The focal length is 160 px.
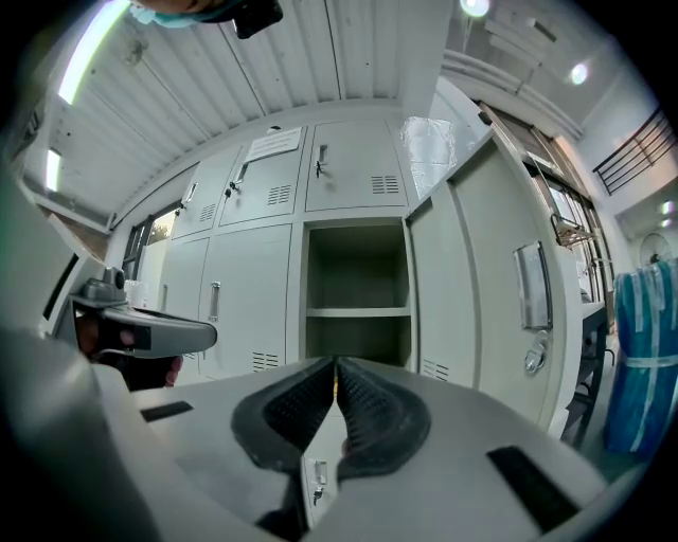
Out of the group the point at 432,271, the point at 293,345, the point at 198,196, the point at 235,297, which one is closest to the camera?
the point at 432,271

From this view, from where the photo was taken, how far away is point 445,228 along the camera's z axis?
229 millimetres

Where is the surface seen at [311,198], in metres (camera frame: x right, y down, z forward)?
(-0.071, -0.199, 0.390)

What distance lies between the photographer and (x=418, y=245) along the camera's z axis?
12.45 inches

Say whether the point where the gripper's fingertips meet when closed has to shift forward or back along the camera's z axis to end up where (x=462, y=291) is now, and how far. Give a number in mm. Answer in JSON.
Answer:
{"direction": "forward", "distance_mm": 91}

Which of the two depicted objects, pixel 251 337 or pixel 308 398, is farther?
pixel 251 337

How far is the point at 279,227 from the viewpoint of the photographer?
384mm

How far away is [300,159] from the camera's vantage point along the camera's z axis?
0.430 metres

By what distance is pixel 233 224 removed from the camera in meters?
0.407

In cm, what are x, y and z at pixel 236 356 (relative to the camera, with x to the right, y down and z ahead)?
(-25.2, 20.1, 32.9)

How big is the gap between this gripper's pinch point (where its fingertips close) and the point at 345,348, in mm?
646

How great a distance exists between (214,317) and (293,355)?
0.246 metres

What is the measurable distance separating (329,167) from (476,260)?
1.392 ft

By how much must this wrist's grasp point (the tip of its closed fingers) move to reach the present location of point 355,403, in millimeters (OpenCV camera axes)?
(16, 19, -32)

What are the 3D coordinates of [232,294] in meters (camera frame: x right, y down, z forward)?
(-0.271, 0.051, 0.362)

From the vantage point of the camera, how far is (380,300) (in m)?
0.706

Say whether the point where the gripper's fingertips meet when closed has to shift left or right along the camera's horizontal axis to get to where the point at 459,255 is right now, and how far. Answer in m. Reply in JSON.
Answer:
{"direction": "right", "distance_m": 0.184}

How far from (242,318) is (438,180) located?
26.84 inches

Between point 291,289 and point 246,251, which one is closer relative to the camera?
point 291,289

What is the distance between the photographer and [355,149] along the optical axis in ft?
1.360

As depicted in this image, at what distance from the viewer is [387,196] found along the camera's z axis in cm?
36.7

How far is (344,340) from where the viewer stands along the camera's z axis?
69.5 centimetres

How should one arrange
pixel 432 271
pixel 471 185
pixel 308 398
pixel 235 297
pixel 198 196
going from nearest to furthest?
pixel 308 398 → pixel 471 185 → pixel 432 271 → pixel 235 297 → pixel 198 196

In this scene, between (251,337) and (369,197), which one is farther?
(369,197)

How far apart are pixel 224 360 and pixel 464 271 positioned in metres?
0.543

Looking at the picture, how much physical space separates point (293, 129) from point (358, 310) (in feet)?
2.241

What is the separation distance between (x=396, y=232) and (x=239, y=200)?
1.643ft
